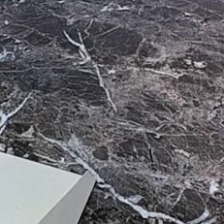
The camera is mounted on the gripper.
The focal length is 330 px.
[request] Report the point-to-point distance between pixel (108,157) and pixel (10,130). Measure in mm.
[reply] 116
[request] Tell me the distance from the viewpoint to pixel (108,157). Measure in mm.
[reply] 325
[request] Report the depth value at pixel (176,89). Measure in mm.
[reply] 377
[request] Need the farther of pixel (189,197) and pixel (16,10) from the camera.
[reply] pixel (16,10)
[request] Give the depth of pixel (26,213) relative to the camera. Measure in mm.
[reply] 287
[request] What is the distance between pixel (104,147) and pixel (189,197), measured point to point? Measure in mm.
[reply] 98
